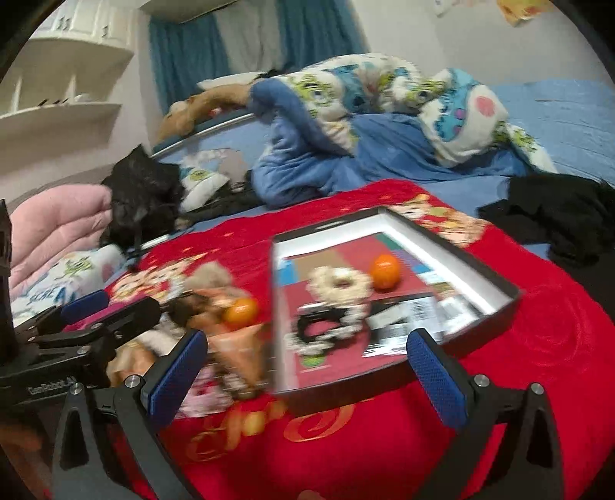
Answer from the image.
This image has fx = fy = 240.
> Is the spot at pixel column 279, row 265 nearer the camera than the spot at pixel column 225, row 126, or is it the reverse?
spot at pixel column 279, row 265
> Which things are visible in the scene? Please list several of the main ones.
Tray, fluffy rings, round orange object, red cloth, bedding, cabinets
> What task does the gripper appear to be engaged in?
Apparently sorting or tidying small items
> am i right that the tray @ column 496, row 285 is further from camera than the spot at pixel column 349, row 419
yes
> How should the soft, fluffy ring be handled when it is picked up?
Grip it gently, without stretching it
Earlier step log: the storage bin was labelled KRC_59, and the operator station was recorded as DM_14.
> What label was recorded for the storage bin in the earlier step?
KRC_59
